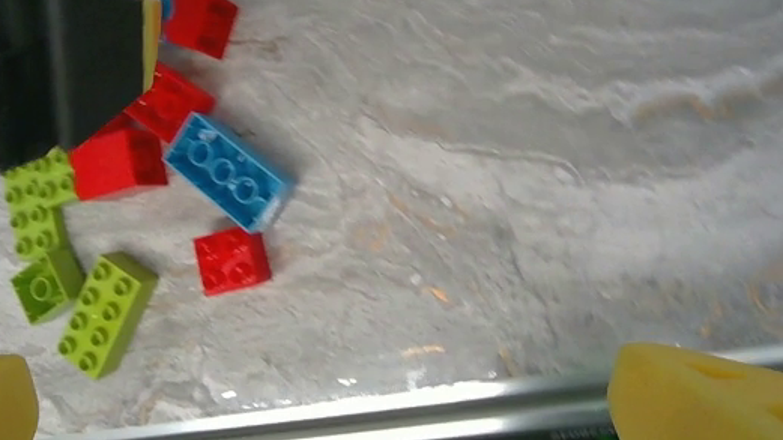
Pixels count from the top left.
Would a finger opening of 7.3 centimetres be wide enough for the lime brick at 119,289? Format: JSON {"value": true}
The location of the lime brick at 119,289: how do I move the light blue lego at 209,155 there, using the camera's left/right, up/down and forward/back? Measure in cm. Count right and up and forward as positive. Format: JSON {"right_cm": -5.2, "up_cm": -7.3, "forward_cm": 1.3}
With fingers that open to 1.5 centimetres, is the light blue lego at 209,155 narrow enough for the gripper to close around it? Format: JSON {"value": false}
